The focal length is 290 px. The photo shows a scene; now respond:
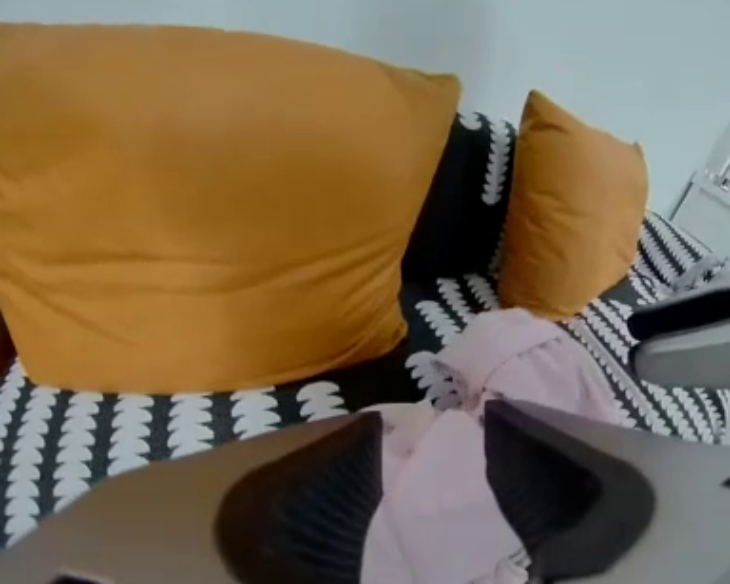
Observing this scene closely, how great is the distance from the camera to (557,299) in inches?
15.34

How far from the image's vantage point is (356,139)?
0.775ft

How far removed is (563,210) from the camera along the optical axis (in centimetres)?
34.1

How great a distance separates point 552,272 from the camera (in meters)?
0.378

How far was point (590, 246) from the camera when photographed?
357mm

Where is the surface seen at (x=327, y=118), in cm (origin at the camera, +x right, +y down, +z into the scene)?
(-3.5, -14.6, 22.2)

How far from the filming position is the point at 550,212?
349 mm

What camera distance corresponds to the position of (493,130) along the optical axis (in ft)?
1.229

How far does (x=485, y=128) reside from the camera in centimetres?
37.2

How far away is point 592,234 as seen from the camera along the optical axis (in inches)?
13.77

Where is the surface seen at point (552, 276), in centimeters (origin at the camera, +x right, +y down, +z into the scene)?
(28.4, -2.1, 37.9)
